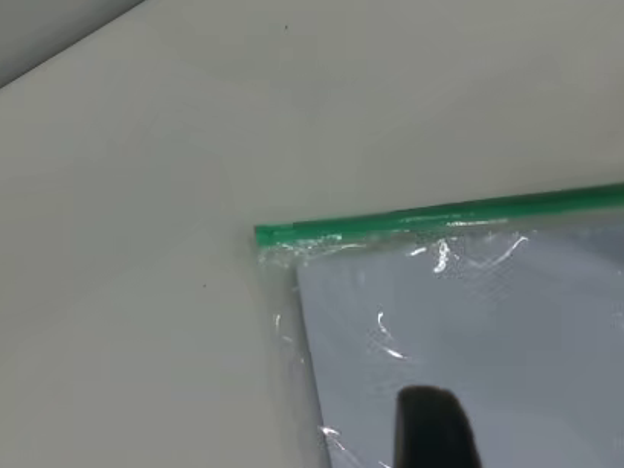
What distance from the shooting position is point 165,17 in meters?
0.494

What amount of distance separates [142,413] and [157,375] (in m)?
0.018

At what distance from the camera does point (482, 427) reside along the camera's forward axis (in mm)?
420

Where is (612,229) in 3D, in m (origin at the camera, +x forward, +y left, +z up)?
(0.467, -0.147, 0.002)

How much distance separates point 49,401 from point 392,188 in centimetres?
19.2

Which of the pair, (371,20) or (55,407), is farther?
(371,20)

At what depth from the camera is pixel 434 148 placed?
1.568 feet

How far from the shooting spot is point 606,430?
425 millimetres

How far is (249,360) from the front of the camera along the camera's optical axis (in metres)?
0.422

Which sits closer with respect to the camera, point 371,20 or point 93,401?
point 93,401

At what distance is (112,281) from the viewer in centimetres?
43.1

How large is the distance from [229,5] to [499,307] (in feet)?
0.700

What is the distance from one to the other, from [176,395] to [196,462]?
0.031m

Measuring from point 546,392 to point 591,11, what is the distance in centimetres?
22.3

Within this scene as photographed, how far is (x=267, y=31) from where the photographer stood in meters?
0.498

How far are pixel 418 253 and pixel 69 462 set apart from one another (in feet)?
0.612

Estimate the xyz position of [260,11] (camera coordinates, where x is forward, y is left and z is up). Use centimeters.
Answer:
(50.2, 2.8, 12.0)

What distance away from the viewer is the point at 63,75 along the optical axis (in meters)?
0.475

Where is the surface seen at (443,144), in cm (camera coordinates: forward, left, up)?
(48.0, -6.7, 4.6)

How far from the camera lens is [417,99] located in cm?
48.9
